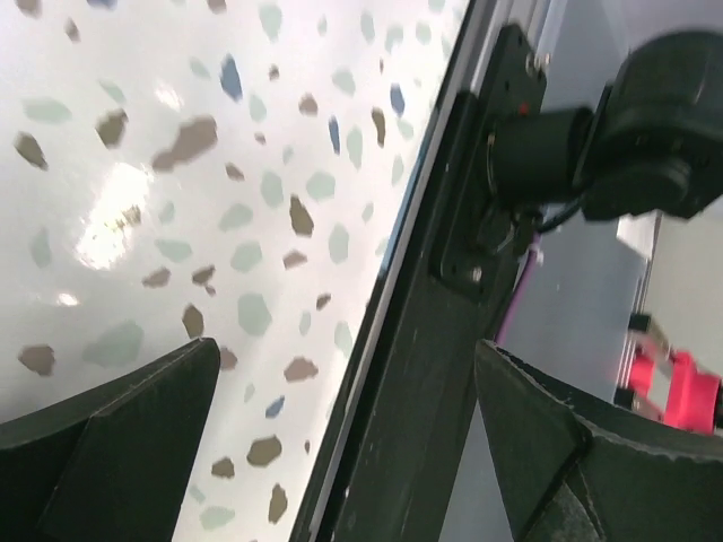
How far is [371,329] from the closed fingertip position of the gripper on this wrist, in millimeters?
108

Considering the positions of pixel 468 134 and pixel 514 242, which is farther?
pixel 514 242

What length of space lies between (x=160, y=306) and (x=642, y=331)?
675 millimetres

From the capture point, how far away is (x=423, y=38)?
0.261m

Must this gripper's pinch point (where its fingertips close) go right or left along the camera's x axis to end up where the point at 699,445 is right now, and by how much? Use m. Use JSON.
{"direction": "right", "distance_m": 0.056}

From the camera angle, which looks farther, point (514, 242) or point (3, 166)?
point (514, 242)

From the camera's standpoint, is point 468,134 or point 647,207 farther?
point 468,134

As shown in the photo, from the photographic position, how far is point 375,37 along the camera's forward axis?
233 mm

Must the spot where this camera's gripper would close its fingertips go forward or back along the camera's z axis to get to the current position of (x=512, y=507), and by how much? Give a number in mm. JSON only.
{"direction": "back", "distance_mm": 39}

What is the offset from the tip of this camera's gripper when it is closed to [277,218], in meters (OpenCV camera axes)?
(-0.033, -0.050, 0.051)

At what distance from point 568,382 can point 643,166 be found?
12.96 inches

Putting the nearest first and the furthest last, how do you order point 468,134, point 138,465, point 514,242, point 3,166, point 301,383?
point 138,465, point 3,166, point 301,383, point 468,134, point 514,242

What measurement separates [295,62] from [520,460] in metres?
0.182

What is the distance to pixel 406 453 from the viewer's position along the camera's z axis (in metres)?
0.280

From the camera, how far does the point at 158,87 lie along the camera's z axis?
0.157 meters

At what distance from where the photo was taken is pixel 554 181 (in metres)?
0.268

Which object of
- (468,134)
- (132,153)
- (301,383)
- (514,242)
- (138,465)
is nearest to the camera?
(138,465)

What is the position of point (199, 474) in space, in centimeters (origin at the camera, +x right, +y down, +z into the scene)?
(-7.1, 8.4, 18.3)

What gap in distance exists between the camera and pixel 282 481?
21.6 centimetres

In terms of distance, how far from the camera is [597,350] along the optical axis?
542 millimetres

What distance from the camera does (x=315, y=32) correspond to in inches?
8.03

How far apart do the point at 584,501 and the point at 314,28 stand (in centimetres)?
21.0

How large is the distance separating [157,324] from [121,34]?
102mm

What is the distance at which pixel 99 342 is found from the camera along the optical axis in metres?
0.152

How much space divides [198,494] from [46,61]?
6.59 inches

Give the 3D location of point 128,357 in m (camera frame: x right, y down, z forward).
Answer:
(-0.087, 0.030, 0.159)

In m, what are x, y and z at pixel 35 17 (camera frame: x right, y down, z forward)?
(-0.100, -0.077, 0.131)
